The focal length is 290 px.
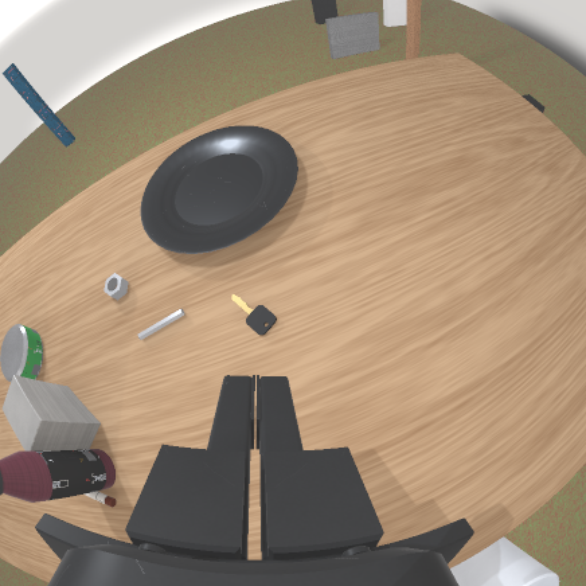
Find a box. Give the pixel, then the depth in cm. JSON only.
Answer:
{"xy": [49, 415], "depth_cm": 17.5}

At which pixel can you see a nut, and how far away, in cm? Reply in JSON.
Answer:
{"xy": [112, 285], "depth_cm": 28.7}

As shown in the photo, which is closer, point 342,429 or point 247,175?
point 342,429

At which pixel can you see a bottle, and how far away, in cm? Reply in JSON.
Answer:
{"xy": [46, 473], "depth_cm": 13.5}

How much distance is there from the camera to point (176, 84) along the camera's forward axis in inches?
74.76

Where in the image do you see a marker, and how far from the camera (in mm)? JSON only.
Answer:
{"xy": [102, 497], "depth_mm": 195}

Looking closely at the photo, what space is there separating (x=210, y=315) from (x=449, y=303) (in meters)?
0.223

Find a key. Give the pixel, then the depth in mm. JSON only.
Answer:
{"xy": [257, 316], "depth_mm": 252}

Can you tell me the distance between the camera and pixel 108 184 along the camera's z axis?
1.210 feet

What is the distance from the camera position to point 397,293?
24.4 centimetres

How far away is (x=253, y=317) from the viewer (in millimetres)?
252

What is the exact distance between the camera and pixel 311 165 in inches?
12.20

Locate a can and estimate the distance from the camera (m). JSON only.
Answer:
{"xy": [22, 352], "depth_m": 0.241}

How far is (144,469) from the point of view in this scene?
0.705 ft

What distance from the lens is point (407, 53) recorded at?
1.170 metres

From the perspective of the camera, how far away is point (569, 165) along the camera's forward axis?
25.6cm

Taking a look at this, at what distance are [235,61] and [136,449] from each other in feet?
9.050

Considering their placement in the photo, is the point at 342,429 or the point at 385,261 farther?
the point at 385,261

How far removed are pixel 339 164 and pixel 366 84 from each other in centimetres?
20.3

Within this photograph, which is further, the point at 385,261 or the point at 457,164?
the point at 457,164

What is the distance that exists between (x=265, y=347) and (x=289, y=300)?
0.155 feet

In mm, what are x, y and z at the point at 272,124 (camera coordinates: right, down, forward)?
(-25, -235, 350)

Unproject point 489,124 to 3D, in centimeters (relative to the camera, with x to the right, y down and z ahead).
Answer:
(30.1, -23.5, 30.0)
